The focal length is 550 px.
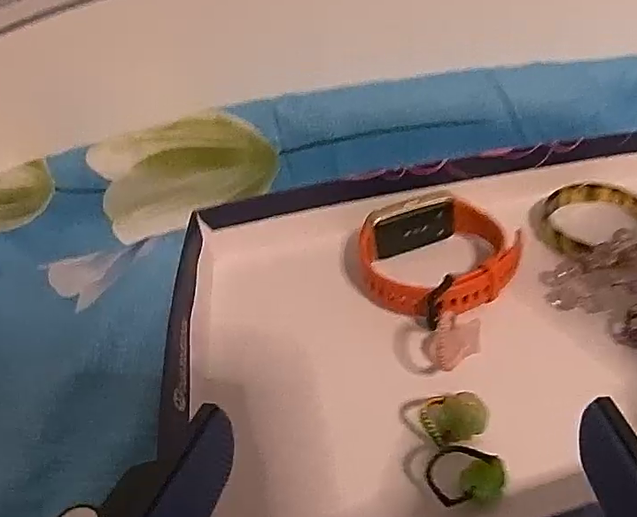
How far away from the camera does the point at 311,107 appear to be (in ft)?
1.074

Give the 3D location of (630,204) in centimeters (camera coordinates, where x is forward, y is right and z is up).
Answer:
(24.9, 16.1, 2.9)

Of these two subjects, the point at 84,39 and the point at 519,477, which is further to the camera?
the point at 84,39

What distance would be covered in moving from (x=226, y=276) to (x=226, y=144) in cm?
10.3

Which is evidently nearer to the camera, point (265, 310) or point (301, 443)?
point (301, 443)

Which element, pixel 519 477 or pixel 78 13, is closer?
pixel 519 477

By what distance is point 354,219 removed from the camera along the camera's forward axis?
0.271 m

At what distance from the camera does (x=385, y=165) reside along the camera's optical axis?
333 millimetres

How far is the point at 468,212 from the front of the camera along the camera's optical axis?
24.6 centimetres

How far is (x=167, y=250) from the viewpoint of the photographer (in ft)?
0.943

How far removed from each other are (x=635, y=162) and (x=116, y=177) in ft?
1.040

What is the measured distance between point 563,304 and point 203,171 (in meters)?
0.229

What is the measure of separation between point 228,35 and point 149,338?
18.7cm

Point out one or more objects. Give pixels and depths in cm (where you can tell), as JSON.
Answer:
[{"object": "pink ring", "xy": [449, 344]}, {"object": "pale green ring", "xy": [454, 416]}, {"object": "mottled bangle", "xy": [600, 220]}, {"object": "green stone", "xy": [476, 478], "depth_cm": 15.2}, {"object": "orange watch", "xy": [440, 260]}]

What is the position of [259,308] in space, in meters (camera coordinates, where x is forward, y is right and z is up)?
(0.243, -0.027, -0.022)

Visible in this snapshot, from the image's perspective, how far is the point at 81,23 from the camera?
299 mm

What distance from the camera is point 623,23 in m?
0.309

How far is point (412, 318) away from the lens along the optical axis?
22.1 cm
